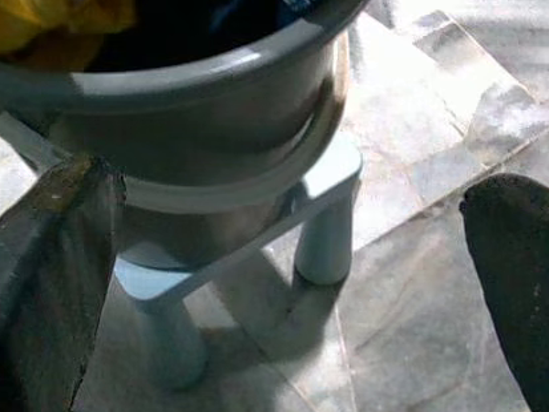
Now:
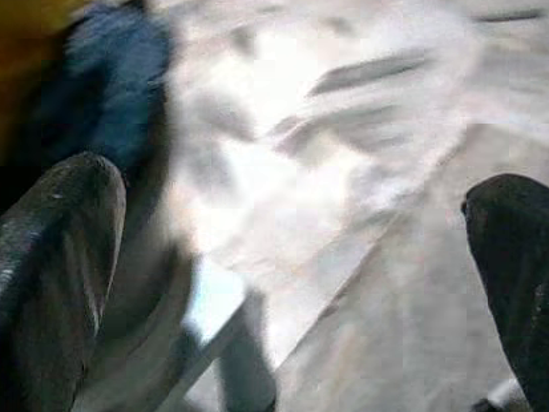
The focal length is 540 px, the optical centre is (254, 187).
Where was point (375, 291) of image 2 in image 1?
hidden
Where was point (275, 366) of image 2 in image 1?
[353, 248]
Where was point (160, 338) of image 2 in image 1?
[294, 169]
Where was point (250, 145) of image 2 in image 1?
[388, 30]
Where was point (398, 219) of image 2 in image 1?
[523, 150]
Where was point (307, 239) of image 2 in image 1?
[421, 141]
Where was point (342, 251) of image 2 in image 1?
[453, 163]
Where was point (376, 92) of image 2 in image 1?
[544, 10]
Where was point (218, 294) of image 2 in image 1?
[335, 158]
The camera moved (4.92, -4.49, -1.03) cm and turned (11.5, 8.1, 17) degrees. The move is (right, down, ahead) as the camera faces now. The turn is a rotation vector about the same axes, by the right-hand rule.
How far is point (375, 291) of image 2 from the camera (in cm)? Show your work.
Match in image 1: hidden, so can't triangulate
Depth ≈ 85.0 cm
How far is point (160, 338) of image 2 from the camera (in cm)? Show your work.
Match in image 1: (294, 169)
Lens distortion: small
With the camera's turn undone = (294, 169) rotated by (-11.5, -8.1, -17) degrees = (228, 277)
Shift in x = 228 − 160 = 68 px
Pixels from centre = 228 − 254 = -26 px
Depth = (focal length × move right − pixels from centre × move ahead) ÷ shift = (540 × 4.92 − (-26) × (-1.03)) ÷ 68 = (2656.8 − 26.78) ÷ 68 = 2630.02 ÷ 68 = 38.7 cm
